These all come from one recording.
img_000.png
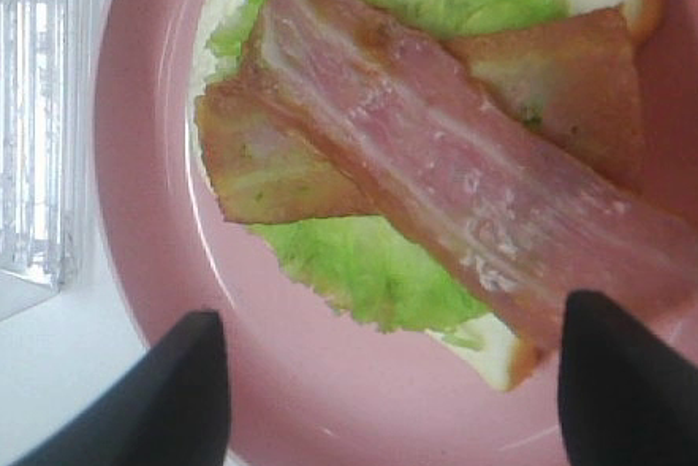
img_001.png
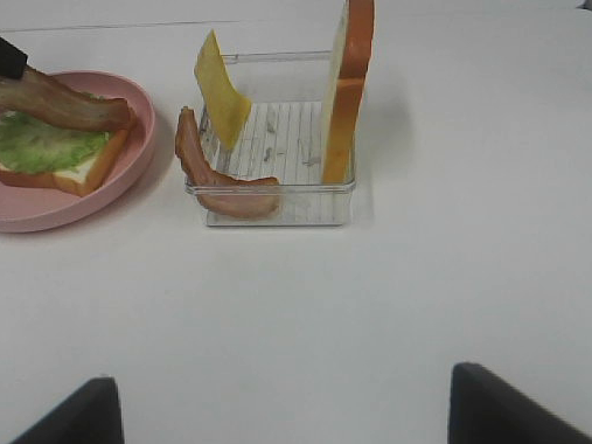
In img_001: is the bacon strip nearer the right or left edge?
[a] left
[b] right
[a] left
